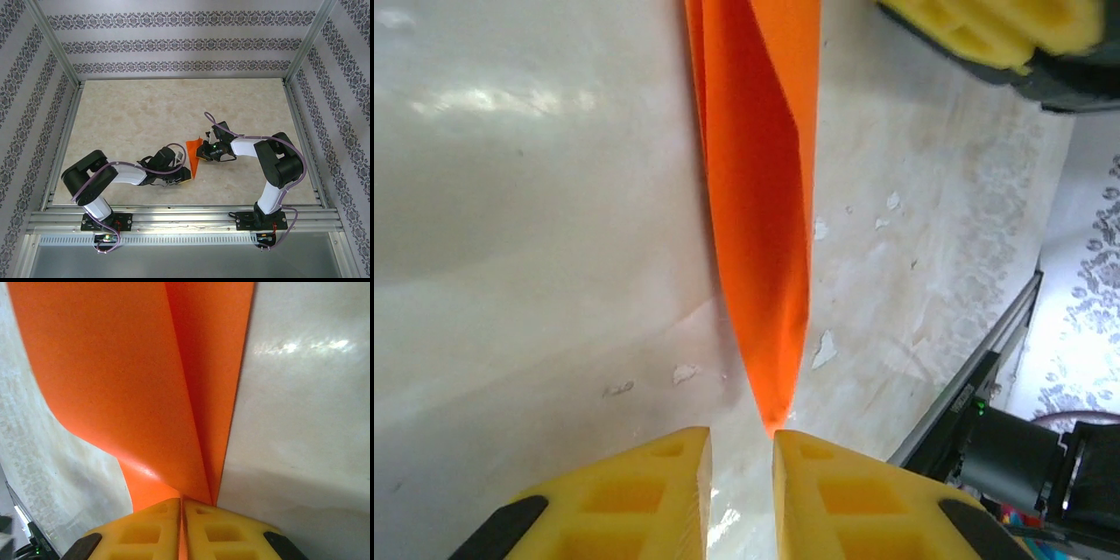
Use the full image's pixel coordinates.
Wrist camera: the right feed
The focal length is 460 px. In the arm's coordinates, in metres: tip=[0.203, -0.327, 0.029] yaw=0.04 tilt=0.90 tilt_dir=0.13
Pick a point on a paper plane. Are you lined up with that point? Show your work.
Paper plane: at (765, 210)
Where the gripper would land, going straight down: (686, 419)
Gap right in the picture ~ 0.012 m
Gap up in the picture ~ 0.047 m
Picture right, in the arm's axes = (cos(yaw), sin(yaw)) = (cos(0.04), sin(0.04)) = (0.999, 0.040)
Picture up, in the arm's axes = (-sin(yaw), cos(yaw)) = (-0.040, 0.999)
Move = gap right * picture right + gap up * picture up = 0.012 * (0.999, 0.040) + 0.047 * (-0.040, 0.999) = (0.010, 0.047) m
Goal = tip + move = (0.203, -0.327) + (0.010, 0.047) = (0.213, -0.280) m
Length of the move = sqrt(0.010**2 + 0.047**2) = 0.048 m
Lined up (within 0.02 m)? 0.048 >= 0.02, so no
